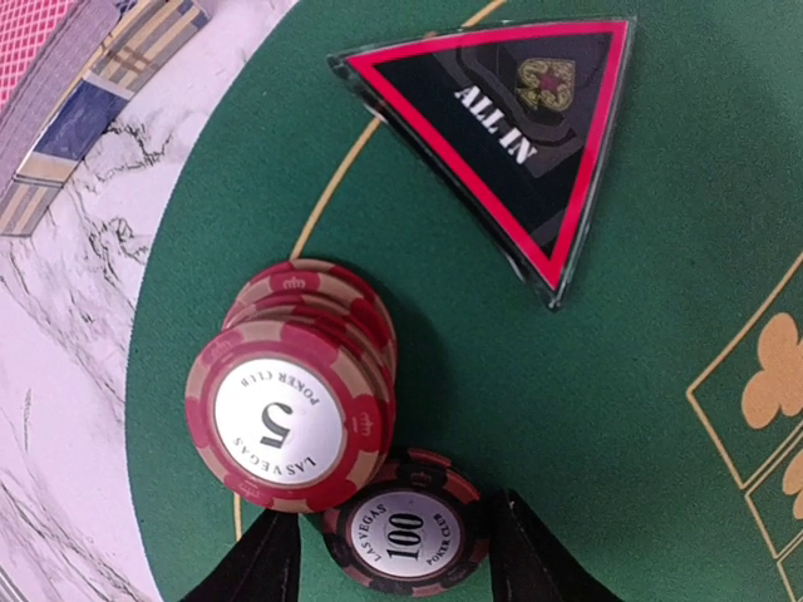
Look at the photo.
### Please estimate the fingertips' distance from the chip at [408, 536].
0.006m.

